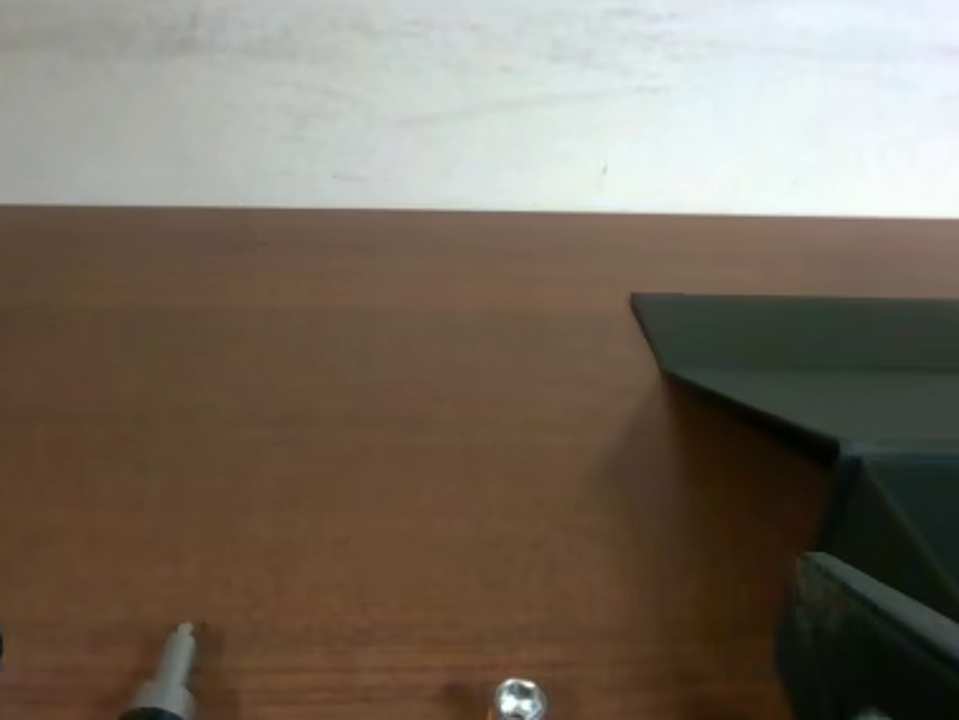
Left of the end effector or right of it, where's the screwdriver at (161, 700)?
Left, as far as I can tell.
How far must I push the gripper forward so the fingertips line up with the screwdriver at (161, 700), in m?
Roughly 0.100 m.
